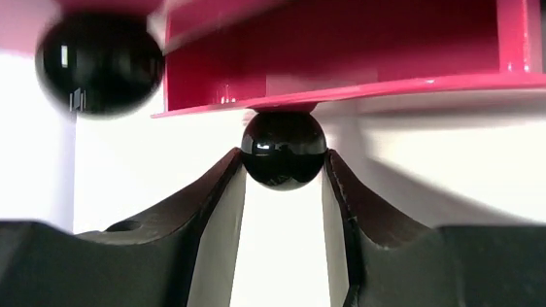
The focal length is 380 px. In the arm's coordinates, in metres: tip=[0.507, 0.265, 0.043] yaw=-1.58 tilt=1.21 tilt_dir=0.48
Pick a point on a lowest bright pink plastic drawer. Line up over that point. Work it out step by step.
Lowest bright pink plastic drawer: at (379, 25)
Going straight down, the gripper lands at: (332, 158)
Offset right in the picture ≈ 0.037 m
Offset up in the picture ≈ 0.047 m
Picture right, in the arm's axes = (cos(yaw), sin(yaw)) = (cos(-1.58), sin(-1.58)) = (-0.009, -1.000)
Picture up, in the arm's axes = (-sin(yaw), cos(yaw)) = (1.000, -0.009)
Move = offset right × picture right + offset up × picture up = 0.037 × (-0.009, -1.000) + 0.047 × (1.000, -0.009) = (0.047, -0.037) m
New position = tip + move = (0.507, 0.265) + (0.047, -0.037) = (0.554, 0.228) m
Length of the move = √(0.047² + (-0.037)²) = 0.060 m
Already lined up (within 0.02 m)? 0.060 ≥ 0.02, so no
